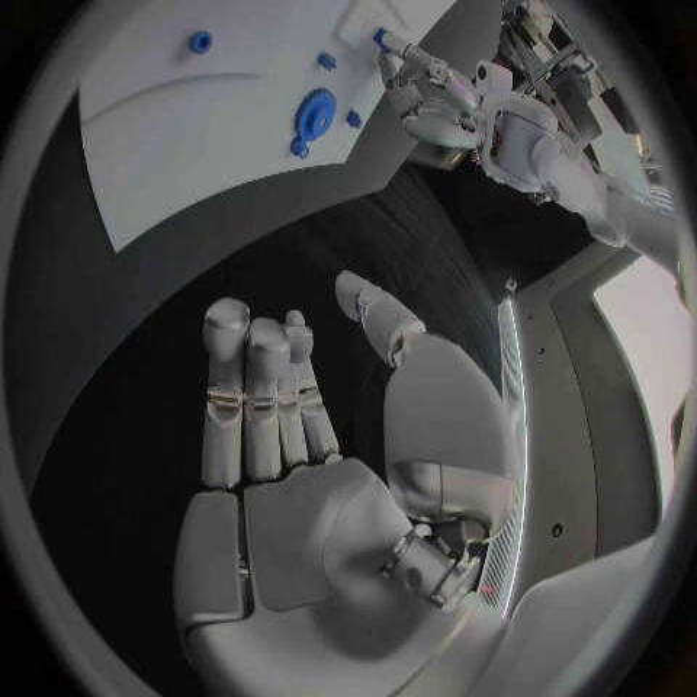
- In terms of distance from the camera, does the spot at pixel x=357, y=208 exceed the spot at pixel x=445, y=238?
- no
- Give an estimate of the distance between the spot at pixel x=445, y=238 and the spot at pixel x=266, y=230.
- 2.179 m
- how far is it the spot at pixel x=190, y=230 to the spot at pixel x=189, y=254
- 0.034 m
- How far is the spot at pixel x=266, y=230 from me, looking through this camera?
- 0.311 m
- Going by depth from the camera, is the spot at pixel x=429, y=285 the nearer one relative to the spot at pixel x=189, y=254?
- no
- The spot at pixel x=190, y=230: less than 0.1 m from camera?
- no
